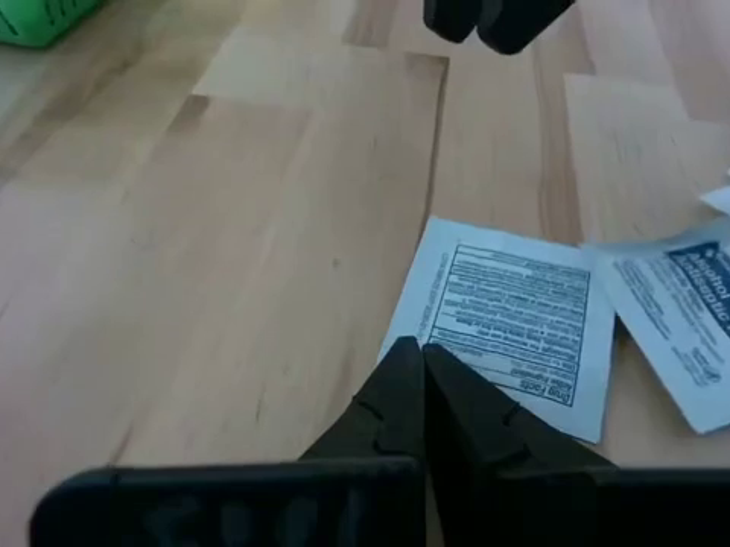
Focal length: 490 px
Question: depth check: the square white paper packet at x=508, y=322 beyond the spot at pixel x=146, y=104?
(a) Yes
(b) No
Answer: (b)

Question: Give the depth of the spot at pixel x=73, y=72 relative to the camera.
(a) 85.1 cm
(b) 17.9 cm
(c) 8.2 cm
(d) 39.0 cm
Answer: (b)

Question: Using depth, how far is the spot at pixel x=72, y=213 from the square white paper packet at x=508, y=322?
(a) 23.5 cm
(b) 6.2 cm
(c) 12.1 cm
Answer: (c)

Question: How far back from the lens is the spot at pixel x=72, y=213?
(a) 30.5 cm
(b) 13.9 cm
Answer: (b)

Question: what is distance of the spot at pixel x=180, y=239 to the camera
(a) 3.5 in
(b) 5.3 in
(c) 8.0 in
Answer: (b)

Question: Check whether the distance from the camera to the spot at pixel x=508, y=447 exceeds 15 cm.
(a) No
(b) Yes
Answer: (a)

